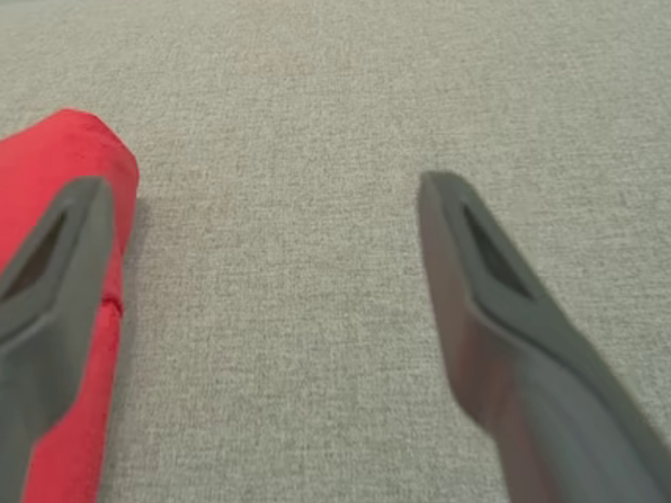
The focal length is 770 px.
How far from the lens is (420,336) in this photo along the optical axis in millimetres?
249

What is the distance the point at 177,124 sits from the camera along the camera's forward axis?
1.113ft

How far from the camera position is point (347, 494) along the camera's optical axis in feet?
0.716

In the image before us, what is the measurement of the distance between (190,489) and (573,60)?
246mm

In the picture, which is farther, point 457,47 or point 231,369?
point 457,47

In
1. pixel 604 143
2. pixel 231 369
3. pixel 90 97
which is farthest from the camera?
pixel 90 97

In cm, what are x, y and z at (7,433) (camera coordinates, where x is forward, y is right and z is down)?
(7.4, -3.1, 1.7)

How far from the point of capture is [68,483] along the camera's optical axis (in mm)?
209

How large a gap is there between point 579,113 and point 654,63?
0.171 ft

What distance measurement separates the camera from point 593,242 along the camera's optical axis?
0.883 ft

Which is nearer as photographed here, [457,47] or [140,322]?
[140,322]

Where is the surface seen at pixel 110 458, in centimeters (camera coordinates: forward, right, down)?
(22.8, -6.4, 5.9)

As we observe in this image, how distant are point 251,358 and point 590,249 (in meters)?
0.115

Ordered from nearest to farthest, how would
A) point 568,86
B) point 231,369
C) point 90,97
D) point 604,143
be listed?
point 231,369, point 604,143, point 568,86, point 90,97

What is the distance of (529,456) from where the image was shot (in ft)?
0.264

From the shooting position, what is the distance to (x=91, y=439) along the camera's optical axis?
0.720ft

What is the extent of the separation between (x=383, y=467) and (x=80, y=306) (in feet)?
0.484

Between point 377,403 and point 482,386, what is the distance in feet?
0.478

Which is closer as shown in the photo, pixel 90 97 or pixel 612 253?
pixel 612 253

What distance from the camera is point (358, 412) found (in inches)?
9.15

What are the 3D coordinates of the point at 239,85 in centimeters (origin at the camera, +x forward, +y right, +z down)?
(35.8, -4.4, -7.8)

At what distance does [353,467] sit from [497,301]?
0.469 ft

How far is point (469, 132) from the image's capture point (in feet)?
1.037
